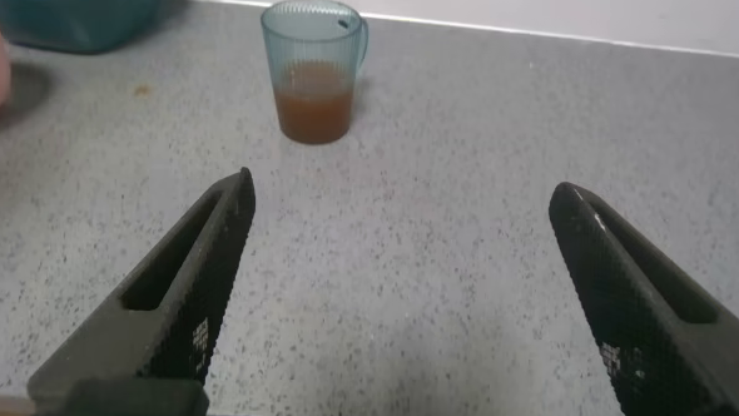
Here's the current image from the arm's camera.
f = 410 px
Question: Distance of the surface at (x=486, y=268) relative to the surface at (x=699, y=272) (cm)?
Answer: 17.6

Question: Report the depth value at the surface at (x=486, y=268). (Unit: cm)
Answer: 31.2

Question: Can you tell me whether the surface at (x=20, y=189) or the surface at (x=140, y=88) is closer to the camera?
Answer: surface at (x=20, y=189)

